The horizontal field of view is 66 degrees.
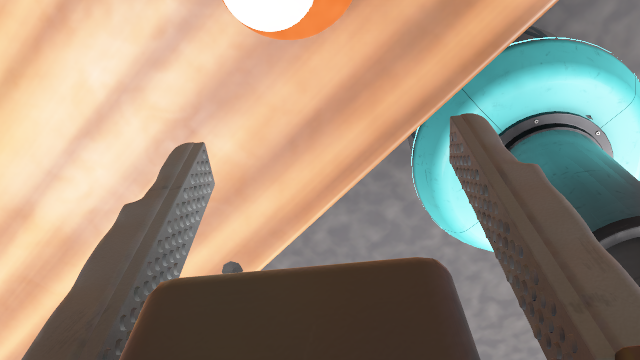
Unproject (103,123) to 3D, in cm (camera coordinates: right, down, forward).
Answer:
(-15.0, -3.9, 34.3)

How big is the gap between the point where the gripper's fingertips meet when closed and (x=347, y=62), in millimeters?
166

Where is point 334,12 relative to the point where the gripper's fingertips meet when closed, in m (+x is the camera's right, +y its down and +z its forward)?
(0.003, -0.055, 0.025)

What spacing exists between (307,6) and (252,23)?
0.055 ft

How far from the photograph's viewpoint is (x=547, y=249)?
0.098 m

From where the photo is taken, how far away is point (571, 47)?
2.256ft

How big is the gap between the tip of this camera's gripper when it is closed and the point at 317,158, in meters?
0.184

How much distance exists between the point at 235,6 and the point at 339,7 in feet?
0.205

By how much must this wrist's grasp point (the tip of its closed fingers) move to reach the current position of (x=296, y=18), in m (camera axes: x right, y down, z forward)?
(-0.010, -0.037, -0.025)

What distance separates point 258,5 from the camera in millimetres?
142

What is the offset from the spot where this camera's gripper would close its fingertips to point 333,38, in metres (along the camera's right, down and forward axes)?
(0.006, -0.079, 0.144)

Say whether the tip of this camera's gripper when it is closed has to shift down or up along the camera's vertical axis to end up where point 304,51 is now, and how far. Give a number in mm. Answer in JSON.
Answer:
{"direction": "up", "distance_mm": 72}

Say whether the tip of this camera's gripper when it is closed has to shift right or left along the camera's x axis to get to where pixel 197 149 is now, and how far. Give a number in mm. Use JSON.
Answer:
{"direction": "left", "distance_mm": 42}

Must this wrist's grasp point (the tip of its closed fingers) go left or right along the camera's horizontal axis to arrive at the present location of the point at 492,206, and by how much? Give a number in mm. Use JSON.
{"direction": "right", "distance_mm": 39}

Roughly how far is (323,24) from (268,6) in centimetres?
5.8

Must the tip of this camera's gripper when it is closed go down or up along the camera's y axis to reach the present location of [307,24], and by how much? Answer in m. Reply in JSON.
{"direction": "up", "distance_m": 0.050}

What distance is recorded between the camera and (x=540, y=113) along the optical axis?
27.06 inches

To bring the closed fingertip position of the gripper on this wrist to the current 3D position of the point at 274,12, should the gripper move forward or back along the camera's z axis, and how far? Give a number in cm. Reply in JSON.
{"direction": "back", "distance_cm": 2.6}

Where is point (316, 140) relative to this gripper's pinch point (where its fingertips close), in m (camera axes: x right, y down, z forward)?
(-0.005, -0.018, 0.177)

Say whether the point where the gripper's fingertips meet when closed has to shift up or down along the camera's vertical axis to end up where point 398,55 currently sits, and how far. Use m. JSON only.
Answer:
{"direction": "up", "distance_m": 0.070}
